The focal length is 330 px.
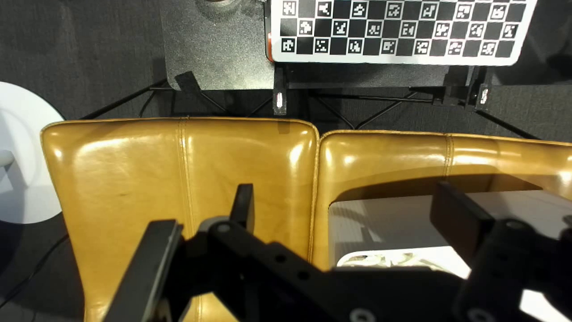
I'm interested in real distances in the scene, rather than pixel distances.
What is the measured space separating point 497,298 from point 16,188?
1.712m

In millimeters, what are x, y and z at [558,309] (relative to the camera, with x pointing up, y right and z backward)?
(-49, 91, -110)

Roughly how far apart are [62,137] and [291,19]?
0.428 meters

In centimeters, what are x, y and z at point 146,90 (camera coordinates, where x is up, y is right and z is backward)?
(21.5, -42.0, -99.4)

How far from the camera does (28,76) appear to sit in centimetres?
121.5

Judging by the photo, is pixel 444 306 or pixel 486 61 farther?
pixel 486 61

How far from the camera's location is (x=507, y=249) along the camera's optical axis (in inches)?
3.75

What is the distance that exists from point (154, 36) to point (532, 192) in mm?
1193

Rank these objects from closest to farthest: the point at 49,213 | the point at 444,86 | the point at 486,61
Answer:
the point at 486,61 < the point at 444,86 < the point at 49,213

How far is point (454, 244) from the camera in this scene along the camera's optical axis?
141 mm

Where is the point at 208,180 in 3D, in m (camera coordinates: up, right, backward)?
(-0.033, -0.129, -0.549)

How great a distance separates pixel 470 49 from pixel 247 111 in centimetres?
86.0

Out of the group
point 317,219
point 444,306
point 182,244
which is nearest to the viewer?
point 444,306

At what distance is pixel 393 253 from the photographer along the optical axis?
1.247ft

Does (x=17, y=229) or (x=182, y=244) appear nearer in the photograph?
(x=182, y=244)

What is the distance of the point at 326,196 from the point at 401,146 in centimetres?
14.8

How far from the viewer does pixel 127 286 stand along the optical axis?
0.087m

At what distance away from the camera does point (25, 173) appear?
132.2 centimetres

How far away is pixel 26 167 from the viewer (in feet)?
4.309

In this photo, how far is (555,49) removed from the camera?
0.440 meters

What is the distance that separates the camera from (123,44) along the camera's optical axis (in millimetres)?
1184

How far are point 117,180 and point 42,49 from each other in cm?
97.9
